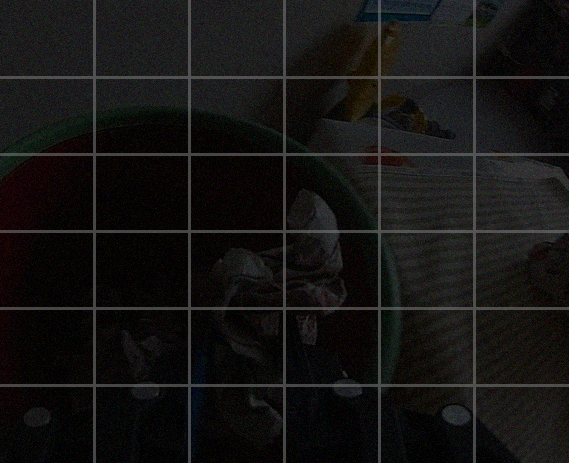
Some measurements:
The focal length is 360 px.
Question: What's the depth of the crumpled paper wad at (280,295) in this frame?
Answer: ~10.3 centimetres

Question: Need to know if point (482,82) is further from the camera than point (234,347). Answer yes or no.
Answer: yes

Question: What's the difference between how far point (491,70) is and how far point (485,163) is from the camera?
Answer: ~160.8 centimetres

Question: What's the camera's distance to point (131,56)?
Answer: ~35.5 centimetres

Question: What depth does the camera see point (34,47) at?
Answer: ~25.1 centimetres

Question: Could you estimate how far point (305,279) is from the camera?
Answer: ~11.2 centimetres

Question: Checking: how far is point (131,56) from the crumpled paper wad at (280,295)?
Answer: ~37.6 centimetres

